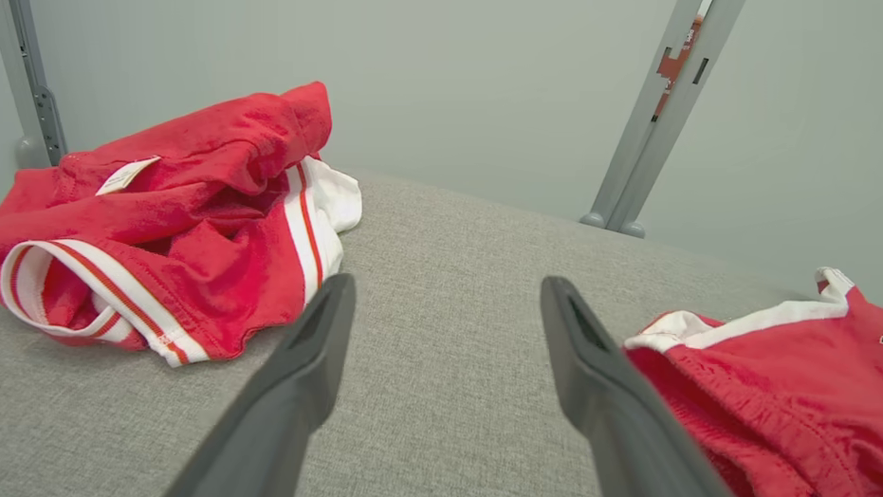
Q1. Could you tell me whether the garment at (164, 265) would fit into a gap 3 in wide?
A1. No

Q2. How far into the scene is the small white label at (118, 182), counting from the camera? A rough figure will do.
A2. 10 in or so.

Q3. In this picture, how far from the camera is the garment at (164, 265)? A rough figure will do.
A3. The depth is 9 in.

